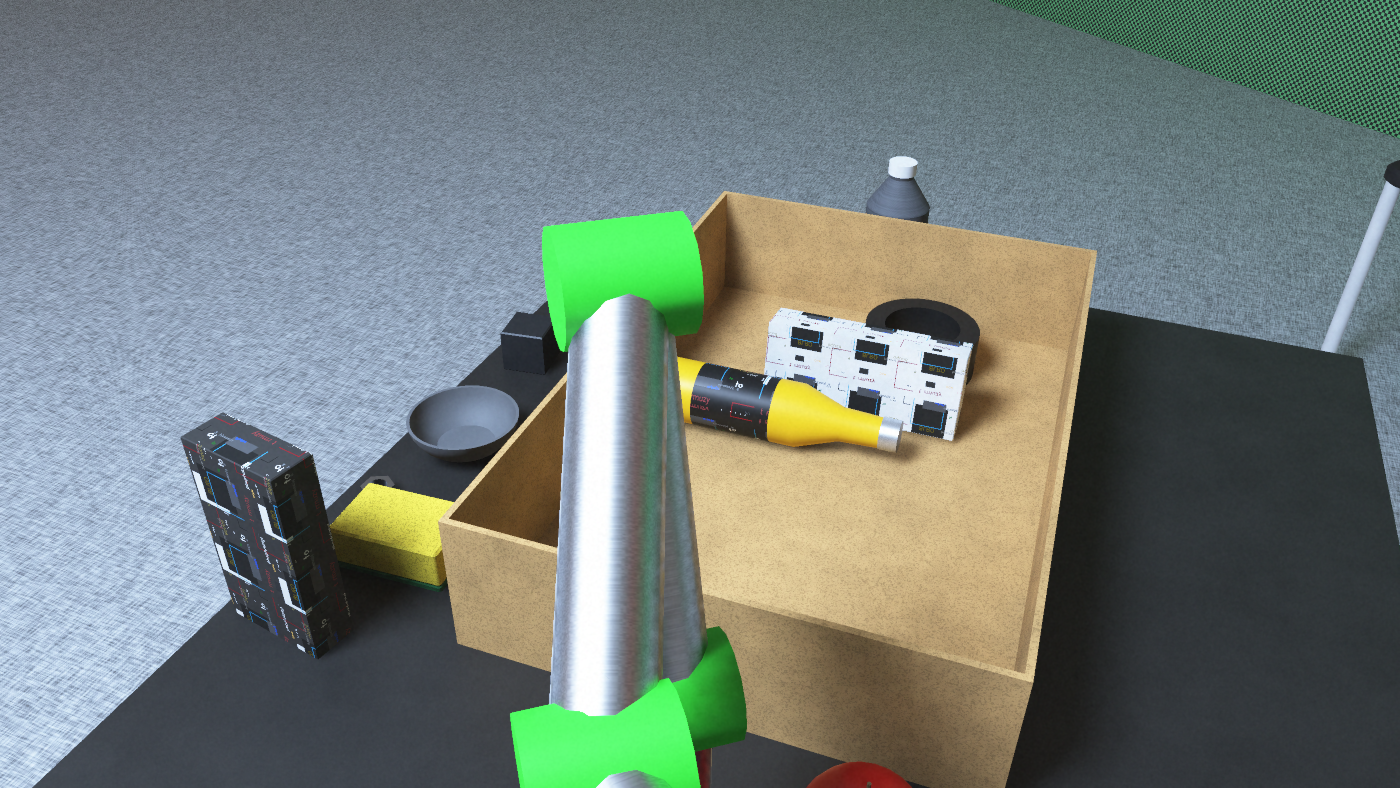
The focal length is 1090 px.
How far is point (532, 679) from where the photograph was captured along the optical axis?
2.595 ft

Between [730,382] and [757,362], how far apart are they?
142 mm

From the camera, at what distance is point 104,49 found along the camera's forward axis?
13.064 ft

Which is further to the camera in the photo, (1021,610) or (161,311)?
(161,311)

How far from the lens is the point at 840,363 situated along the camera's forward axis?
3.380 feet

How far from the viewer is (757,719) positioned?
74.4cm

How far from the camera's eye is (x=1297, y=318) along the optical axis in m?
2.459

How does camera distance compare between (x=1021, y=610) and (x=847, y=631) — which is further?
(x=1021, y=610)

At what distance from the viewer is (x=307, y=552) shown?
759 mm

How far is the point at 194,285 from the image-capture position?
252.3 centimetres

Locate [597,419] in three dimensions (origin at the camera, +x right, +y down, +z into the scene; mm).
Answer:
(-42, 10, 450)

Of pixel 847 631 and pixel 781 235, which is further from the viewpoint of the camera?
pixel 781 235

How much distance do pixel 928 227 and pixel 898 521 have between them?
1.195 feet

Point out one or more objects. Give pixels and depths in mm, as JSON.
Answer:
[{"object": "cube", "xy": [529, 343], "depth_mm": 1104}, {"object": "sponge", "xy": [393, 536], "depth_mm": 857}]

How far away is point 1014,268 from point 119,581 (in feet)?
4.720

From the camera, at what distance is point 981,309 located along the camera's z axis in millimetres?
1180

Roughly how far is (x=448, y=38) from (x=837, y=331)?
3.544 m

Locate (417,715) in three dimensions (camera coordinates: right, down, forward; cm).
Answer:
(-19.7, 22.5, 76.3)
